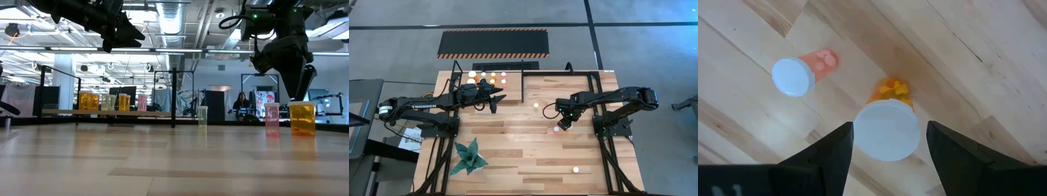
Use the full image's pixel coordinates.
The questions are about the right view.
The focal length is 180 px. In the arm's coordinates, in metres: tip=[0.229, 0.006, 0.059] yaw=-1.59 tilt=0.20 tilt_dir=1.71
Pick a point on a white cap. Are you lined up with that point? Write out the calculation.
White cap: pixel (885, 129)
Going straight down, the gripper lands at: (890, 125)
Error right in the image ≈ -0.003 m
Error up in the image ≈ -0.003 m
Image right, in the arm's axes = (cos(yaw), sin(yaw)) = (cos(-1.59), sin(-1.59)) = (-0.019, -1.000)
Image up, in the arm's axes = (-sin(yaw), cos(yaw)) = (1.000, -0.019)
Move = error right × image right + error up × image up = -0.003 × (-0.019, -1.000) + (-0.003) × (1.000, -0.019) = (-0.003, 0.003) m
Goal = tip + move = (0.229, 0.006) + (-0.003, 0.003) = (0.226, 0.009) m
Distance to move = √((-0.003)² + 0.003²) = 0.004 m
Lined up (within 0.02 m)? 0.004 < 0.02, so yes
